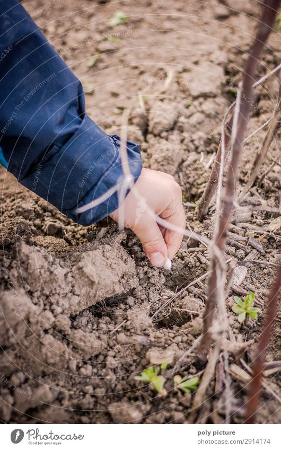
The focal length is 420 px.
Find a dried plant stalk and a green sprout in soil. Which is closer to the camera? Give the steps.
Dried plant stalk: pixel (214, 174), depth ≈ 36.6 cm
Green sprout in soil: pixel (154, 377), depth ≈ 30.8 cm
Compare the depths: 30.8 < 36.6
Answer: green sprout in soil
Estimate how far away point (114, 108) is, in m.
0.503
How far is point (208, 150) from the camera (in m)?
0.465
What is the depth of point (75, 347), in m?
0.319
